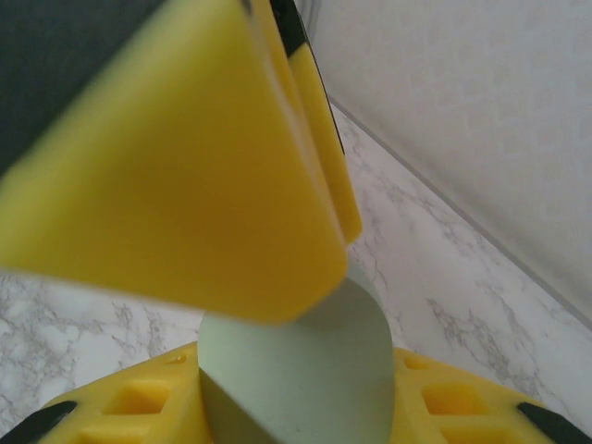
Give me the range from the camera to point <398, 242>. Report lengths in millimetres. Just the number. 510
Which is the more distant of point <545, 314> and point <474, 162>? point <474, 162>
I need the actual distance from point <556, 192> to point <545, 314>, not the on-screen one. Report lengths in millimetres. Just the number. 161
